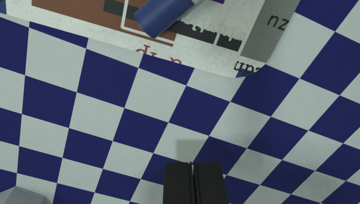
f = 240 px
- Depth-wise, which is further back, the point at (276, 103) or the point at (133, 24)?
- The point at (276, 103).
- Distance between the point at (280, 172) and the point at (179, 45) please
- 12.0 centimetres.
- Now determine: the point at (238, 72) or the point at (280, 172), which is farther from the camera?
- The point at (280, 172).
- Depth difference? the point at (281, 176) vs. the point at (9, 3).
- 6.6 centimetres.
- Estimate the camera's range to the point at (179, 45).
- 12.4 centimetres.
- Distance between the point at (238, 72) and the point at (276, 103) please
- 3.3 centimetres.
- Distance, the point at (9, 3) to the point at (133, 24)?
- 5.8 centimetres.
